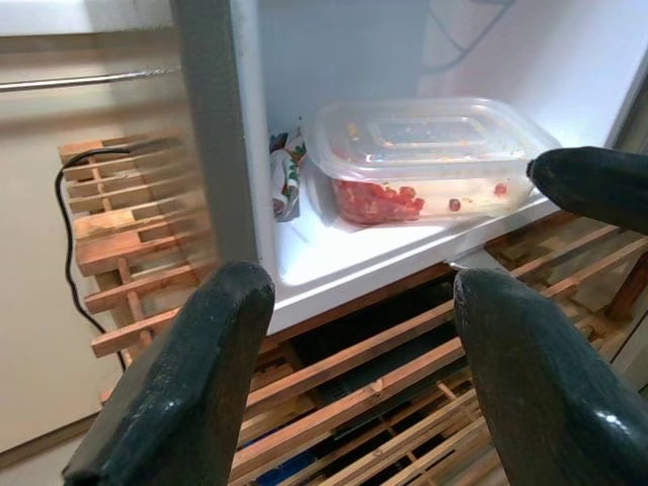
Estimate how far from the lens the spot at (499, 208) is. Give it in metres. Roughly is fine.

0.35

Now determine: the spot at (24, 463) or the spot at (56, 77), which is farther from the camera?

spot at (24, 463)

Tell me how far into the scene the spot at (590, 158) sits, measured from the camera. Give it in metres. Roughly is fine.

0.18

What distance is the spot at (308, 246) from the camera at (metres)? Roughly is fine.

0.30

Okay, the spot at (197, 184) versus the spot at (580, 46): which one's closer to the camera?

spot at (197, 184)

